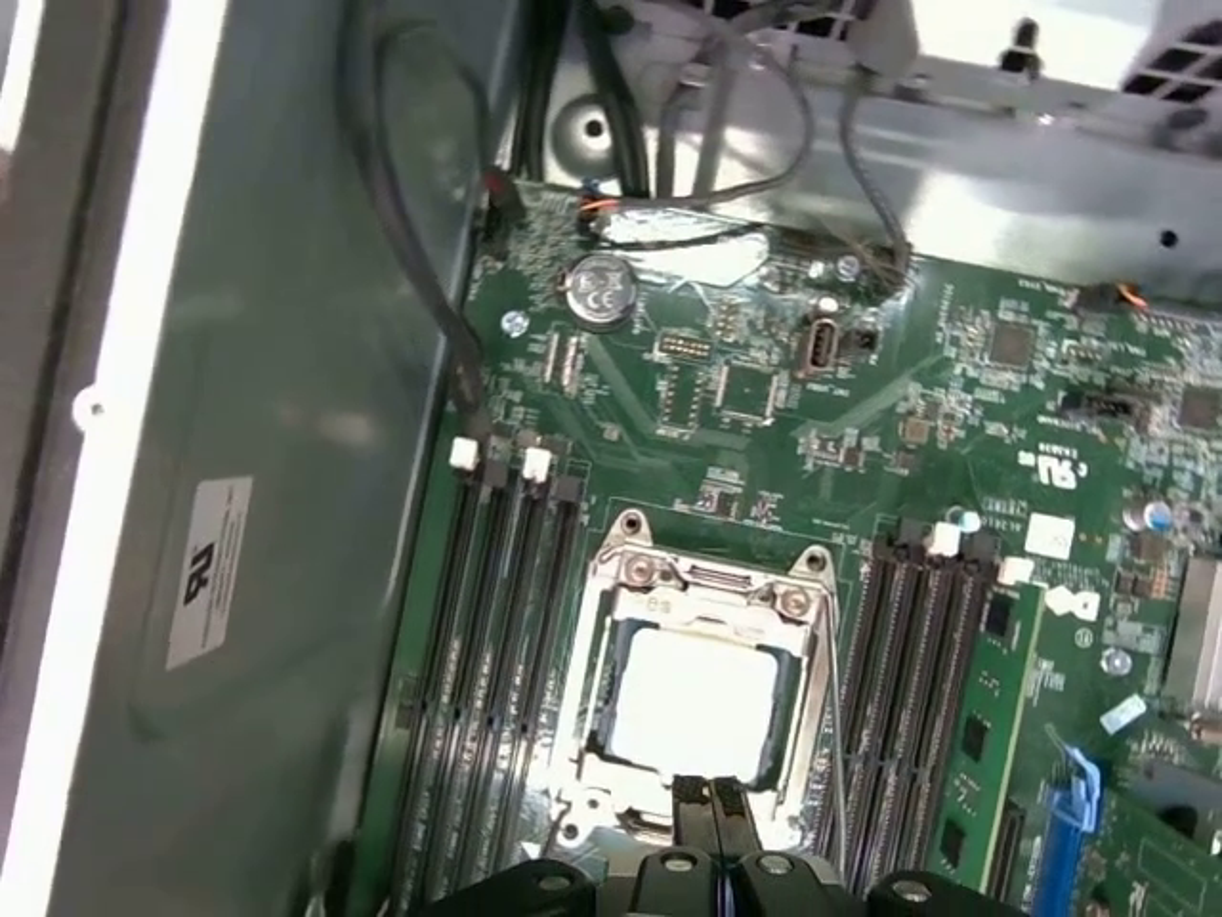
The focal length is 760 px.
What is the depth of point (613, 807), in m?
0.225
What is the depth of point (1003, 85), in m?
0.148
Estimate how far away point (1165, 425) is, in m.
0.231
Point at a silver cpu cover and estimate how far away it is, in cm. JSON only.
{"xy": [697, 669], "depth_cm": 22.3}
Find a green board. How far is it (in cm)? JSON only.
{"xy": [694, 419], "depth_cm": 22.7}
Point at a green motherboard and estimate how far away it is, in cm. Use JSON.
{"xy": [757, 400], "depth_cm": 22.7}
